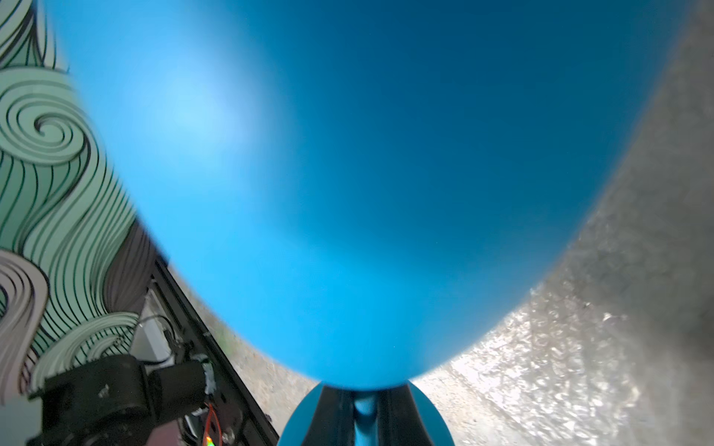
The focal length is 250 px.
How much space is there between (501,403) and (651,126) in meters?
0.195

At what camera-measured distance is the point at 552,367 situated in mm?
163

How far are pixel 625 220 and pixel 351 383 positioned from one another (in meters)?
0.192

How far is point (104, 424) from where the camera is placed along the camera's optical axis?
0.251 m

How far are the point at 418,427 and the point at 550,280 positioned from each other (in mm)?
158

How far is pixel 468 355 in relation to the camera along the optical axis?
0.190 meters

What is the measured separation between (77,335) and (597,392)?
77.2cm

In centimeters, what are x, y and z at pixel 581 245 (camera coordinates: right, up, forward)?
(14.3, -1.6, 16.5)

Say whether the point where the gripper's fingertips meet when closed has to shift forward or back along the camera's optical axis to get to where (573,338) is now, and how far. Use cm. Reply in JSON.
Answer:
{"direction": "forward", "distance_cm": 6.4}

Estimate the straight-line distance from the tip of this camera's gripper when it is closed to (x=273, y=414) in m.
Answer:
0.264

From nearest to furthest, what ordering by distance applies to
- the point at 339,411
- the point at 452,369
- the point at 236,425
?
the point at 339,411 → the point at 452,369 → the point at 236,425

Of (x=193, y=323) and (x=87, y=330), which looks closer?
(x=193, y=323)

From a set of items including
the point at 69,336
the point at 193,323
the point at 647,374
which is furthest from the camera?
the point at 69,336

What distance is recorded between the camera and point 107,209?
1.510 ft

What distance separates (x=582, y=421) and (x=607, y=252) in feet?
0.322

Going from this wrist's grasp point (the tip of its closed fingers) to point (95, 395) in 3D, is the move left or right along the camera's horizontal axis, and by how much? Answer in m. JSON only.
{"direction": "left", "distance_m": 0.275}

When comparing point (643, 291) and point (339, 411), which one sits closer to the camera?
point (339, 411)

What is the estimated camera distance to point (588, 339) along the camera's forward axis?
15.6 cm

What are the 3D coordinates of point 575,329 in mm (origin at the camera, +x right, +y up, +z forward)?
(135, -65, 160)

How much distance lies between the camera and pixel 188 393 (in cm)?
31.2

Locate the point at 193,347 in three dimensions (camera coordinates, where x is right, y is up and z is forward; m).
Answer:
(-0.258, -0.180, 0.379)

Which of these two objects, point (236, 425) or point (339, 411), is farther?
point (236, 425)

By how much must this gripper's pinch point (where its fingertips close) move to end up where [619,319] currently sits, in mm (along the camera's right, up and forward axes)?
(153, -5, 55)

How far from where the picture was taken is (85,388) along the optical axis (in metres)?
0.255

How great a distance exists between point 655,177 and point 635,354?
99 millimetres

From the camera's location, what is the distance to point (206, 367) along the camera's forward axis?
340mm
